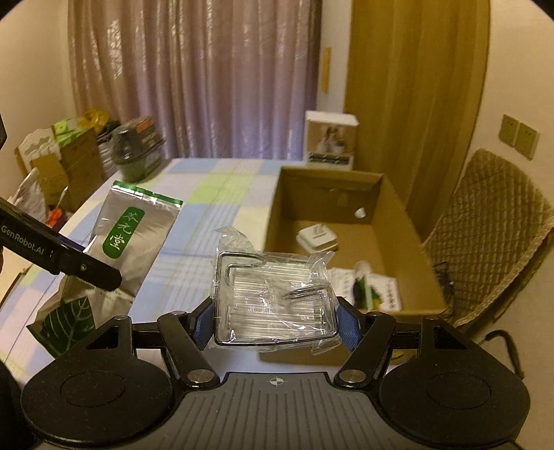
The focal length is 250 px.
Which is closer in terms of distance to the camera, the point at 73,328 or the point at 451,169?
the point at 73,328

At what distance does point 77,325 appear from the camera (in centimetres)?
15.5

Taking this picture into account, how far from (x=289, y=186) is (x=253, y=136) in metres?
1.269

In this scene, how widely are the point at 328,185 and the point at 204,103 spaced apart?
1.368 metres

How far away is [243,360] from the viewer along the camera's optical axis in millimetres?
328

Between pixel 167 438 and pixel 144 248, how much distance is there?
0.210 metres

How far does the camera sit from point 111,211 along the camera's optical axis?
21.2 centimetres

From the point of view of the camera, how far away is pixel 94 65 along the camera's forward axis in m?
1.231

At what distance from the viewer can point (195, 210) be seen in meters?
0.609

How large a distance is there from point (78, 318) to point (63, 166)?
1.302m

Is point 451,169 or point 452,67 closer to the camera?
point 452,67

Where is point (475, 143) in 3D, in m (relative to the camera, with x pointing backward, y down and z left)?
(-0.682, -0.346, -0.722)

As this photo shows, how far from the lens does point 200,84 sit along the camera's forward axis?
1398 millimetres

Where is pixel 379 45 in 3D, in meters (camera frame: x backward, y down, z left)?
(-0.560, -0.575, -0.306)

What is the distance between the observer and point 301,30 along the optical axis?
1138mm

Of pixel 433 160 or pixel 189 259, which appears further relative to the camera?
pixel 433 160

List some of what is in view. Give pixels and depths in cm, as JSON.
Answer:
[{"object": "white carton", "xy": [330, 142], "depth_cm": 63.0}, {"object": "worktop", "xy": [214, 193], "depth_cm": 67.2}, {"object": "adapter", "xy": [317, 238], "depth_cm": 48.8}, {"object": "cardboard box", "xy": [408, 243], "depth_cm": 35.5}, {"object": "chair", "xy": [491, 234], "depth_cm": 55.5}]

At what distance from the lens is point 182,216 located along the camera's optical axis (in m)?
0.591
